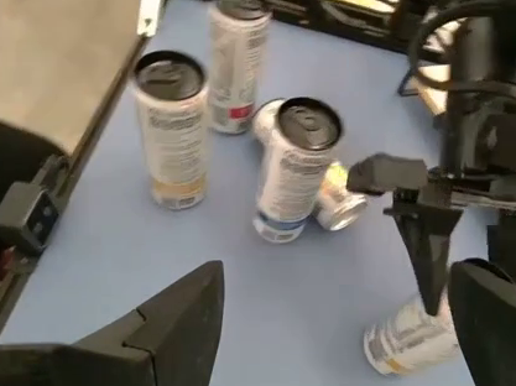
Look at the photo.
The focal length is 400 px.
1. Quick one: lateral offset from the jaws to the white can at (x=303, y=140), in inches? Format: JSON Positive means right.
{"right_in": -0.5}
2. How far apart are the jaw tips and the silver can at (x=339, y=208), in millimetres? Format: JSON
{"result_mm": 291}
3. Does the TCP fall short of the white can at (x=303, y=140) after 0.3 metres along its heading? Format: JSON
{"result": false}
